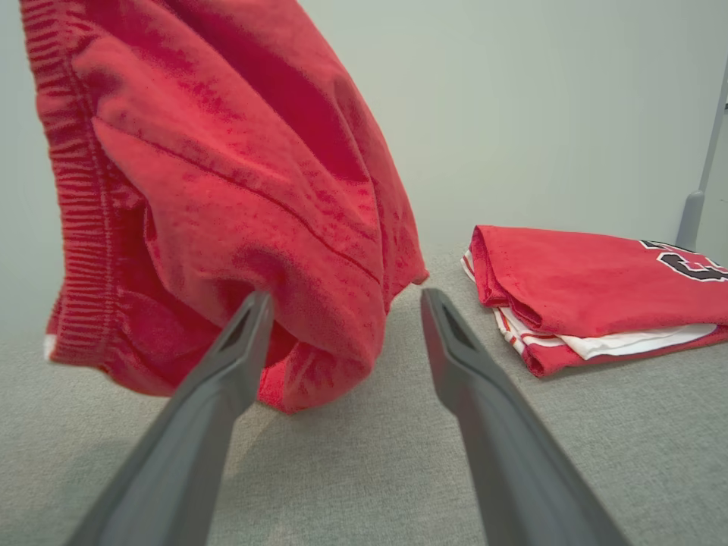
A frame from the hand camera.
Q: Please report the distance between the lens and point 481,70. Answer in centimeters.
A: Point 481,70 sits about 72.6 cm away.
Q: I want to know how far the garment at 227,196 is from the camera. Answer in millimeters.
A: It's about 121 mm away.
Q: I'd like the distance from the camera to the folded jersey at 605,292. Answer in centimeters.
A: 32.5 cm from the camera.
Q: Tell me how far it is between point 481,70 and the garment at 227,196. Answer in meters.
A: They're about 0.754 m apart.
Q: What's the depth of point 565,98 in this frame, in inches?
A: 30.2 in from the camera.
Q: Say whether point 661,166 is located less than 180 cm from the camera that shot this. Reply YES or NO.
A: YES
